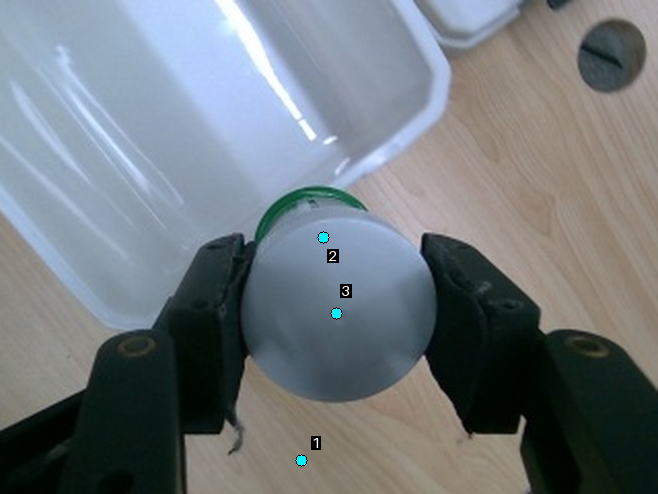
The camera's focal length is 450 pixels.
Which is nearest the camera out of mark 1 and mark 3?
mark 3
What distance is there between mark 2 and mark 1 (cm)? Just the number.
29.8
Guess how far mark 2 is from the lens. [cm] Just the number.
8.7
